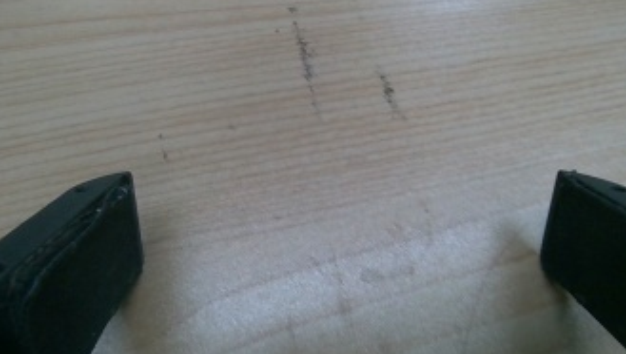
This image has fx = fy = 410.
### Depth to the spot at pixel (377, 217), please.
10.3 cm

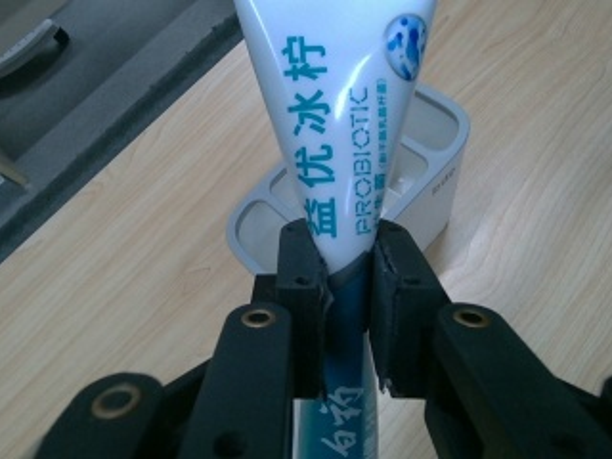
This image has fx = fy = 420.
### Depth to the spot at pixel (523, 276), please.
30.1 cm

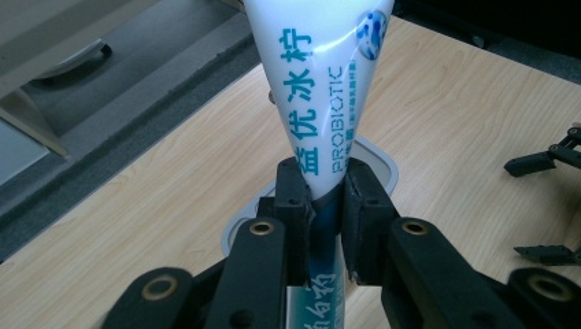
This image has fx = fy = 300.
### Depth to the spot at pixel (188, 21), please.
171.9 cm

